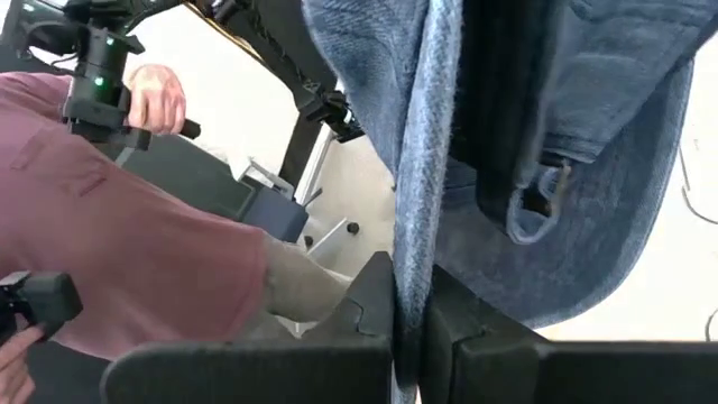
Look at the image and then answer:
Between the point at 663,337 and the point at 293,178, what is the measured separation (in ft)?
7.352

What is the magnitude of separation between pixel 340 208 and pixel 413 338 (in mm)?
2061

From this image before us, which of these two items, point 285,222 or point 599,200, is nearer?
point 599,200

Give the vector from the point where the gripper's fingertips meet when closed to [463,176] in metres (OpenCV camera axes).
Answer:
(0.031, -0.029, 0.036)

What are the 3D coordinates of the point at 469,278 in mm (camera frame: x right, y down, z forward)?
(46, 32, 153)

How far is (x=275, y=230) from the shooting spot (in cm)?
158.7

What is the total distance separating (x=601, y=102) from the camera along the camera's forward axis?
12.9 cm

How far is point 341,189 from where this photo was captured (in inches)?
88.05

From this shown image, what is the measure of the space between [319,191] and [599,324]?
2102 mm

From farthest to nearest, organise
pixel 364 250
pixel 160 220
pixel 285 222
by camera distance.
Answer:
pixel 364 250
pixel 285 222
pixel 160 220

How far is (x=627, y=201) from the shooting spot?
0.473ft

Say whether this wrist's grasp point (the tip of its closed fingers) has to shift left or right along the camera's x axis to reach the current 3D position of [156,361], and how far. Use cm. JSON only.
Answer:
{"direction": "left", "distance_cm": 3.0}

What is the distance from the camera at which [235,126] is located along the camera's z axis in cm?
225.3

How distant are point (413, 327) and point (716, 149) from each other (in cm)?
50.3

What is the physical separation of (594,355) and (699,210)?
47.9cm

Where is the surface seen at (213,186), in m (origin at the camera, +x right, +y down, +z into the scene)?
(-0.691, -0.080, 1.696)

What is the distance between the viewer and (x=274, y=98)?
250.4 cm

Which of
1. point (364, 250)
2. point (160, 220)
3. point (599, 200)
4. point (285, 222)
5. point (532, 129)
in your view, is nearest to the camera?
point (532, 129)

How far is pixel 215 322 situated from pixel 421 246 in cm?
79.7

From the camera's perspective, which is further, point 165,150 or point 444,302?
point 165,150

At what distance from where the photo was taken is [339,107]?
874 millimetres

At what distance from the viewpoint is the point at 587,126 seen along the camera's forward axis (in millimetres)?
132

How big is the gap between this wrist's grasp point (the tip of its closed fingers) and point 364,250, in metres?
1.710

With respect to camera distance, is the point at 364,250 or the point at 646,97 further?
the point at 364,250

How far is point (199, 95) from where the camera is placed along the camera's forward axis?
6.992 ft

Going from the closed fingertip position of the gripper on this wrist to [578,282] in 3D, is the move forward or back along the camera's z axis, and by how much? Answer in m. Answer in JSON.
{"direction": "forward", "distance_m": 0.040}

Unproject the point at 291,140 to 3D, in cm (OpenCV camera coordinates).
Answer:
(-48.0, -43.5, 249.7)
